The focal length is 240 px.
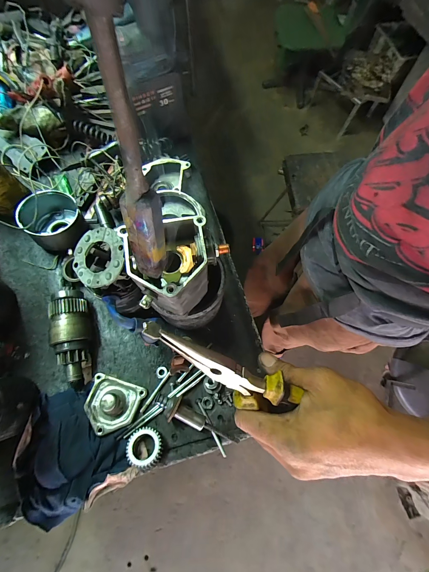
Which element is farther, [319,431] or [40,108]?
[40,108]

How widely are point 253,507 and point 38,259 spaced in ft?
4.26

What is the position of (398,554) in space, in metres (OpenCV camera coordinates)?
(0.775, 1.134, 1.029)

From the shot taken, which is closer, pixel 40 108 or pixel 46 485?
pixel 46 485

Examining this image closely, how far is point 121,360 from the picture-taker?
38.8 cm

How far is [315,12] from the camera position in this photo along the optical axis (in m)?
1.58

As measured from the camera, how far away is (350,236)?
0.32 meters

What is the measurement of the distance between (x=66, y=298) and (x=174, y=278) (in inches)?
9.06

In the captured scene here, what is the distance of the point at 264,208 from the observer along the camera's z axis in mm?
1472

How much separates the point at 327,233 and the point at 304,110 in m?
1.86

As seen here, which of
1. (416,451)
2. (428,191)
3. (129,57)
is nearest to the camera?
(416,451)

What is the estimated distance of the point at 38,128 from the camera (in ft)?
1.49

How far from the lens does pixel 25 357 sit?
0.38 meters

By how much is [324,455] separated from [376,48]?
263.2cm

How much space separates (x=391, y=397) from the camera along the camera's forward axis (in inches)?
45.81

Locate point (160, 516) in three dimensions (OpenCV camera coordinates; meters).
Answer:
(-0.224, 0.965, 1.009)

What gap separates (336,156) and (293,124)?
1.01 m

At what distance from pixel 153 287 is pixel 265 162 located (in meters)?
1.68

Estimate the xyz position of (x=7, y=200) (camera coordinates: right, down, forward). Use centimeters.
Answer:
(-35.9, -14.8, 42.1)

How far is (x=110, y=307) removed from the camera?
12.17 inches

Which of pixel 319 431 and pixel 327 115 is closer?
pixel 319 431

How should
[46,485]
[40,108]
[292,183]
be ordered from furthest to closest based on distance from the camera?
[292,183]
[40,108]
[46,485]

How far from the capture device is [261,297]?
3.122ft
